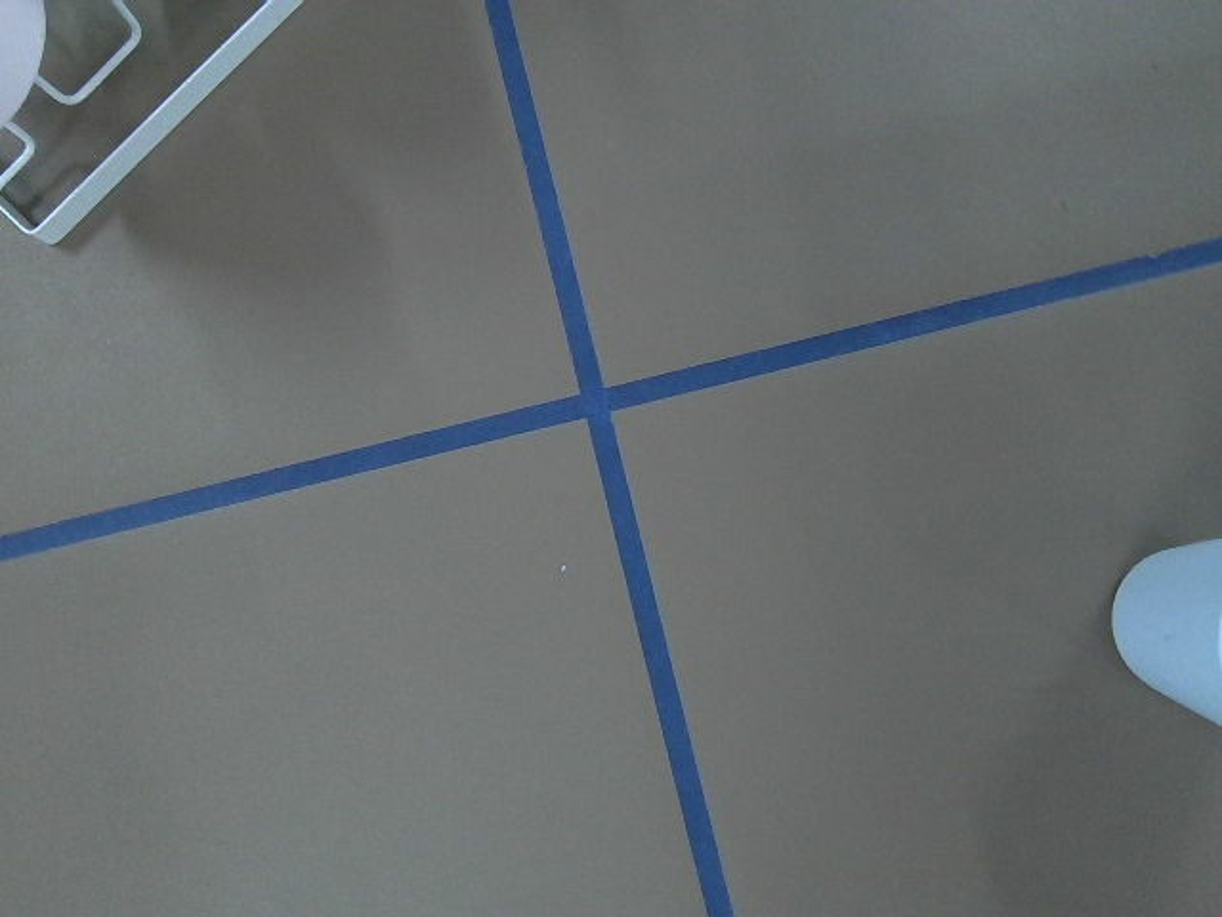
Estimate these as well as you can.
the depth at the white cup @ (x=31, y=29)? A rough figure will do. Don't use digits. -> Two hundred eighty-three millimetres.
